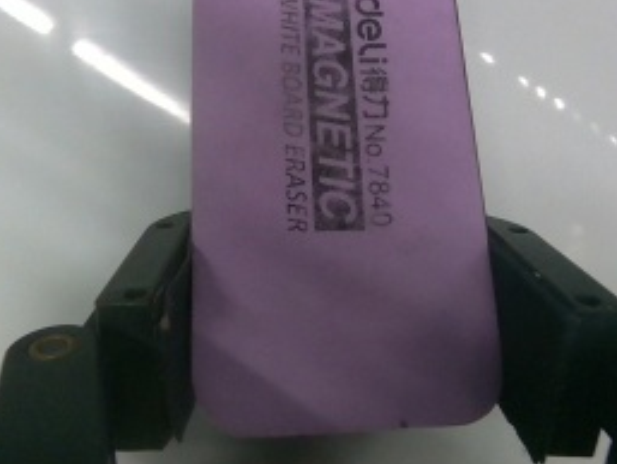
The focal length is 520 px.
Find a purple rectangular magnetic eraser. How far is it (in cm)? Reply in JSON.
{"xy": [349, 332], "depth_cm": 7.5}
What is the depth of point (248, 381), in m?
0.075
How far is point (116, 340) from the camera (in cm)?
6.5
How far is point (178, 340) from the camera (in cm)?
7.2
